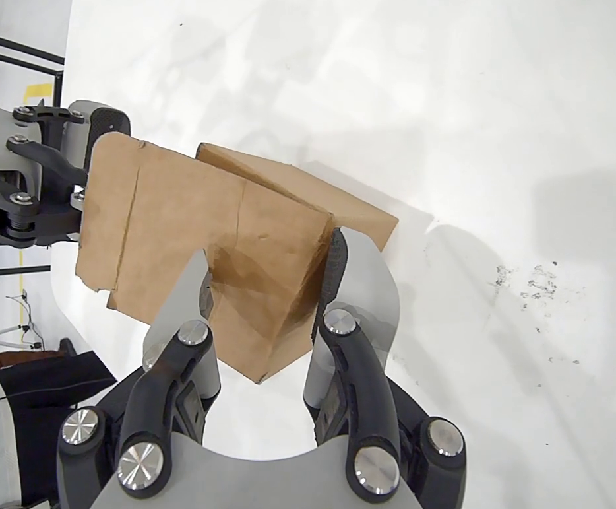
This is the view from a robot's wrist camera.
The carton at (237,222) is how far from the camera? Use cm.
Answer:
Approximately 11.6 centimeters
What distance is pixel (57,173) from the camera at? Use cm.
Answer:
Approximately 12.1 centimeters
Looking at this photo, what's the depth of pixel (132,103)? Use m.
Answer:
Approximately 0.312 meters
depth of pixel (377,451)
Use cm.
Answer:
Approximately 6.0 centimeters
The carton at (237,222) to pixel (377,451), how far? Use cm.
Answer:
Approximately 8.4 centimeters
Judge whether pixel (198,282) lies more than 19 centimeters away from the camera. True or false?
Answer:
False
